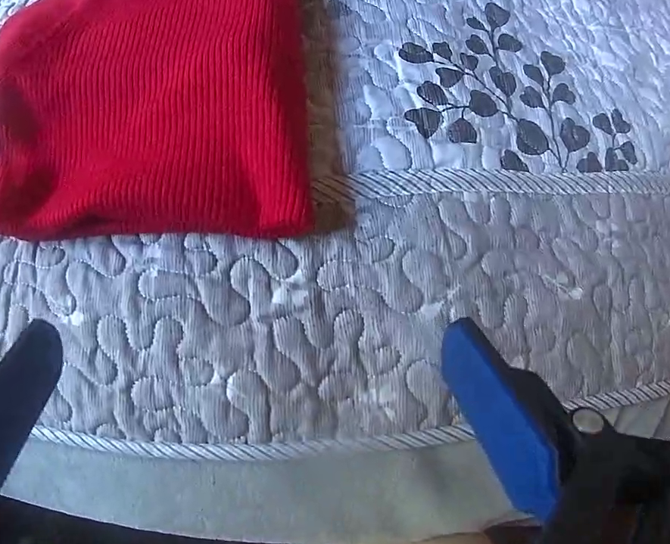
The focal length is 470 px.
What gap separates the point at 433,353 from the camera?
26.2 cm

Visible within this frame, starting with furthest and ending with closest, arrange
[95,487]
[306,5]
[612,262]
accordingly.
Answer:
[306,5] > [612,262] > [95,487]

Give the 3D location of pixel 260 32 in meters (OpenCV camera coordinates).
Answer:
(-0.042, -0.146, 0.256)

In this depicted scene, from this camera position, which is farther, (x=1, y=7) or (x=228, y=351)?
(x=1, y=7)

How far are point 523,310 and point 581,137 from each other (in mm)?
143

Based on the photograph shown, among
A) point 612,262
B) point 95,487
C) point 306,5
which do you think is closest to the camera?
point 95,487

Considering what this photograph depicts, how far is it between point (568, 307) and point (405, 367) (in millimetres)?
112

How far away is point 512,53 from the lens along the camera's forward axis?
1.058 feet

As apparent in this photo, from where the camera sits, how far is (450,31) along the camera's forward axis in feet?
1.05

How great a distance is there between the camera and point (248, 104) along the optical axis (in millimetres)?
253

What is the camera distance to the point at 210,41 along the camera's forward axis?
258 millimetres

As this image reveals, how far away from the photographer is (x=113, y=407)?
0.24m

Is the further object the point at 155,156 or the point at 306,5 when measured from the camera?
the point at 306,5

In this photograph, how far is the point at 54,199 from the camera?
0.25m

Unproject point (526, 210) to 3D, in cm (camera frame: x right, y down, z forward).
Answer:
(12.6, -3.5, 28.6)

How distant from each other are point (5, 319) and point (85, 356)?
2.54 inches

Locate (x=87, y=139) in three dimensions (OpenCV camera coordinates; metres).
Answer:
(-0.157, -0.082, 0.258)

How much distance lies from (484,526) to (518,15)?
1.268 ft

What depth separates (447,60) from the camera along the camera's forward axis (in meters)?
0.31

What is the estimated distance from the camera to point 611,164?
0.30 metres

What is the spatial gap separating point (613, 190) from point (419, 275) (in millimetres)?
168

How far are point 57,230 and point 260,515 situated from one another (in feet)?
0.69
